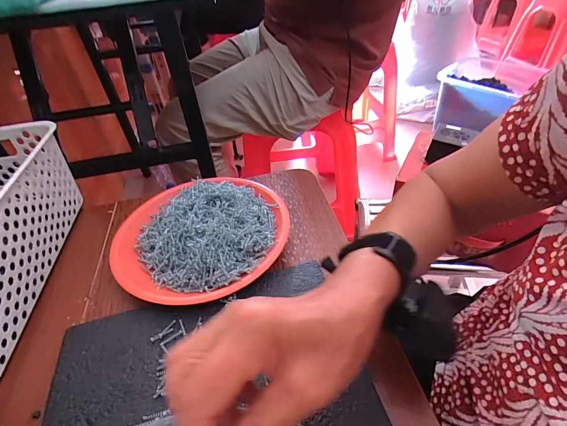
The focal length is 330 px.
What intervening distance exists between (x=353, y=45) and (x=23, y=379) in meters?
0.744

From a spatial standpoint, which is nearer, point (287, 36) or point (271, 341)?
point (271, 341)

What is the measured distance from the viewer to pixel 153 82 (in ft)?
4.828

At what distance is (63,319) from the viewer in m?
0.329

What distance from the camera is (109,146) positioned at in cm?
135.1

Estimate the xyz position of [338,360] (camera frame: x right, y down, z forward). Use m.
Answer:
(0.028, 0.074, 0.164)

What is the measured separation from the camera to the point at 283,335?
0.519ft

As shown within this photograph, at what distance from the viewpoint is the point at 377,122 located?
50.06 inches

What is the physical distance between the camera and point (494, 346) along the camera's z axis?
275 mm

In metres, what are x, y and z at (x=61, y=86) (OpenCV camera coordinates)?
(-0.826, -0.472, 1.238)

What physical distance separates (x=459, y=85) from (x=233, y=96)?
42.22 inches

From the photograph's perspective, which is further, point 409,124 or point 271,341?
point 409,124

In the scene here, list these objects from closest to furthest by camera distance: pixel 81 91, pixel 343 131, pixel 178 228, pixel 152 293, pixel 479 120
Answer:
1. pixel 152 293
2. pixel 178 228
3. pixel 343 131
4. pixel 81 91
5. pixel 479 120

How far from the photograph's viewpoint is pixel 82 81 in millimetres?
1235

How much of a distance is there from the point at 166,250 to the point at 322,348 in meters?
0.244

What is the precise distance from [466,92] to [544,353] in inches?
56.34

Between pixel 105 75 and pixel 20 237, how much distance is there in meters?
1.020

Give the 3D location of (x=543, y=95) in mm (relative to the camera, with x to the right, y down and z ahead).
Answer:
(174, -78, 219)

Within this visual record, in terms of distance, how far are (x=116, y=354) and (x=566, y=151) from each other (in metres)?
0.371

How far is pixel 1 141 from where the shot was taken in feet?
1.375

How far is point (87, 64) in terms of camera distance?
1161mm

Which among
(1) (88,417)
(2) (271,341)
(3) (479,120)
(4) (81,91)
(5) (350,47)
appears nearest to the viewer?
(2) (271,341)

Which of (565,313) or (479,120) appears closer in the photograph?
(565,313)
